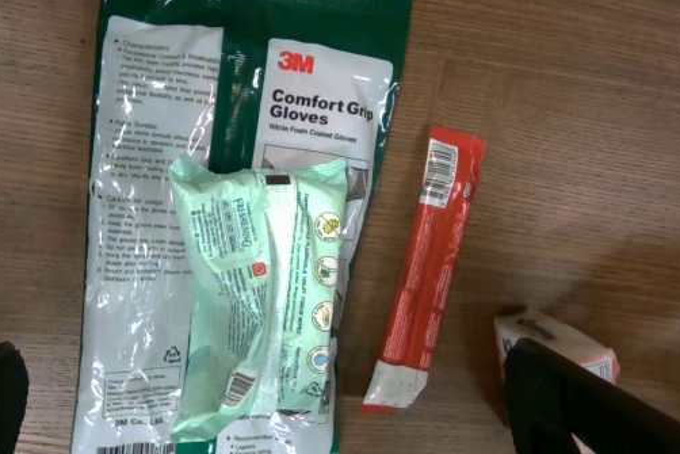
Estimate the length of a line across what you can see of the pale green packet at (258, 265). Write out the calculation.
Physical size ~ 10.8 cm
Edge pixels: (258, 170), (258, 414)
Apparent size = 414 - 170 = 244 px
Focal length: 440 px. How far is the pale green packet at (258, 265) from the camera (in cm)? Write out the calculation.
Depth = focal length * physical size / apparent size = 440 * 10.8 / 244 = 19.5 cm
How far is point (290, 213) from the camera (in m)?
0.184
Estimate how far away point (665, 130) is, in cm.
24.2
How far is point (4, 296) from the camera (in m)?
0.210
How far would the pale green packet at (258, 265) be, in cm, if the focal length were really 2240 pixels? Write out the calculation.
Depth = focal length * physical size / apparent size = 2240 * 10.8 / 244 = 99.1 cm
